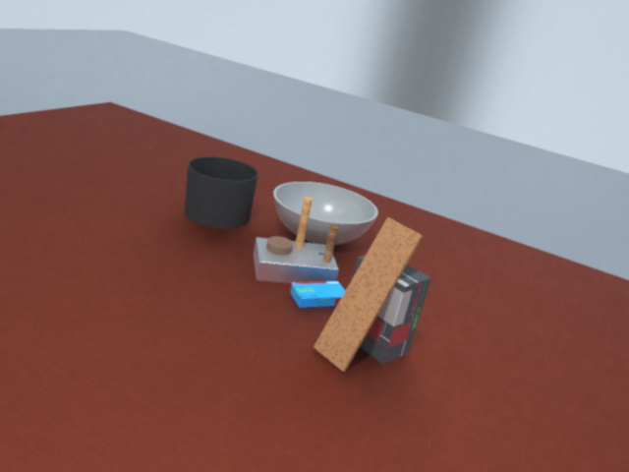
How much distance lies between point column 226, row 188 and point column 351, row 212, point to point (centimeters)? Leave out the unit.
19.1
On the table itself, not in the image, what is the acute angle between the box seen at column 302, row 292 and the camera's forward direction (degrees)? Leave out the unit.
63
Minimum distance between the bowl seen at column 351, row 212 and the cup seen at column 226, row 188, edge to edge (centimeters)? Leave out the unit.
2.4
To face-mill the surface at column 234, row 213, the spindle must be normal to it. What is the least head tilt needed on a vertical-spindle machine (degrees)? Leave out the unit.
88
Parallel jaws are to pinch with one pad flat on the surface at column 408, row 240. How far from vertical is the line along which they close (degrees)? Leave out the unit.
64
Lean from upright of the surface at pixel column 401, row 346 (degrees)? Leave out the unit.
0
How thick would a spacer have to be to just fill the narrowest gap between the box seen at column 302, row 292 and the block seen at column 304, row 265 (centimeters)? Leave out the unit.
0.6
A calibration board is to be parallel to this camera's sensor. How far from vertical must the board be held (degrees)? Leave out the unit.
24
